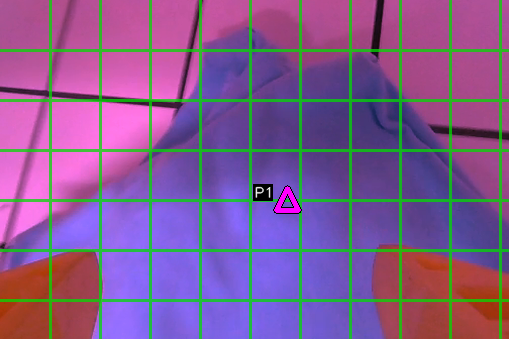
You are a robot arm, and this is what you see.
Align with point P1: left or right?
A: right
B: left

A

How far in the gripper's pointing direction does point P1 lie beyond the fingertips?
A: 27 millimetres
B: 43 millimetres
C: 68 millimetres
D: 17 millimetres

C

